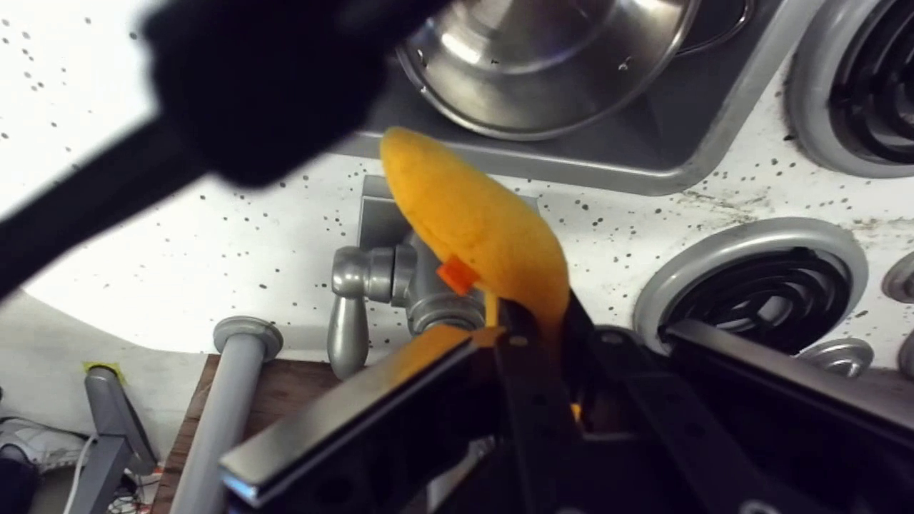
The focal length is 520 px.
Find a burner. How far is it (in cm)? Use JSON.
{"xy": [766, 280], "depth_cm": 29.7}
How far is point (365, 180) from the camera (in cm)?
26.3
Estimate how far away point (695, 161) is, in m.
0.24
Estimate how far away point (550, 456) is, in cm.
7.9
